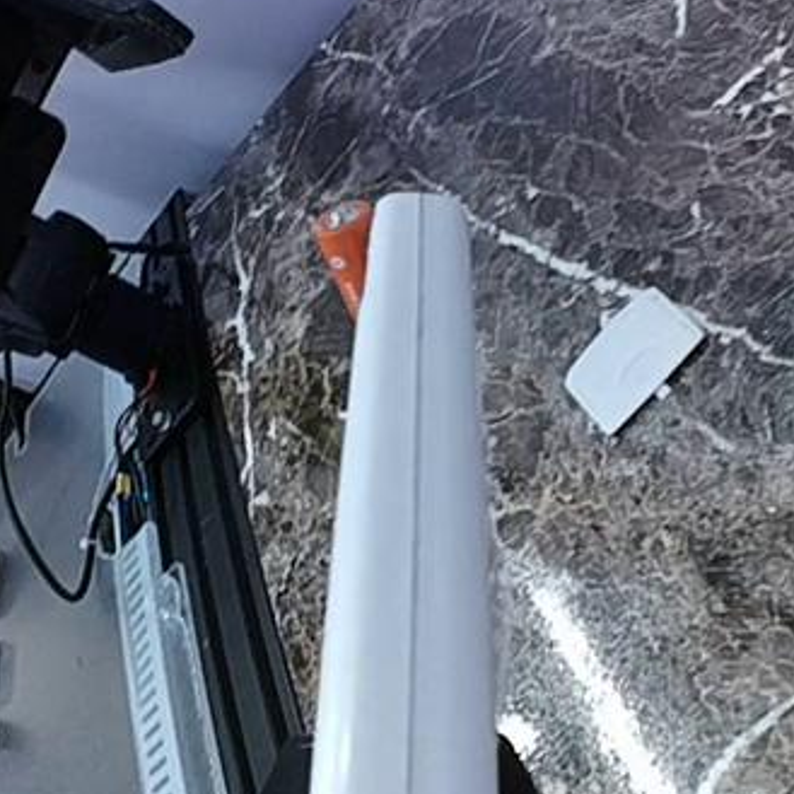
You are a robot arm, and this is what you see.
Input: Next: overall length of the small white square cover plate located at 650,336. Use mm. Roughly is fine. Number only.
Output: 49
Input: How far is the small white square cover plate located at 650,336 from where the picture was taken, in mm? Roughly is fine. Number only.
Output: 282
